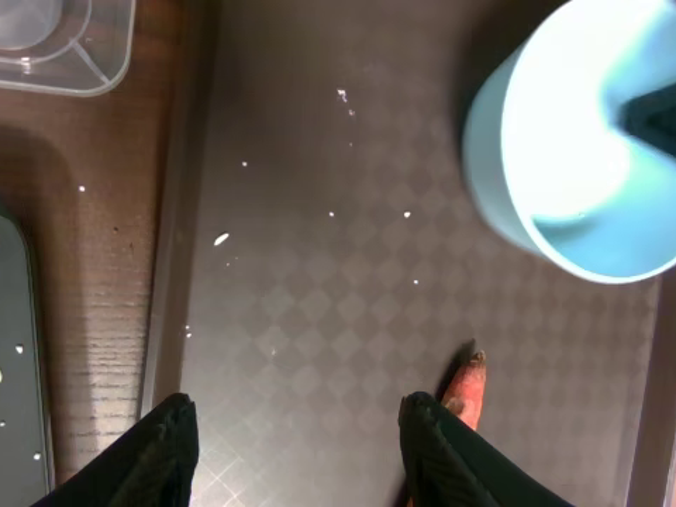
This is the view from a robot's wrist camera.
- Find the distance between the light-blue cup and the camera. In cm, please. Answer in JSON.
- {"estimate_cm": 23.6}
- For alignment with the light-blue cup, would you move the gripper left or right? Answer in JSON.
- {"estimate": "right"}
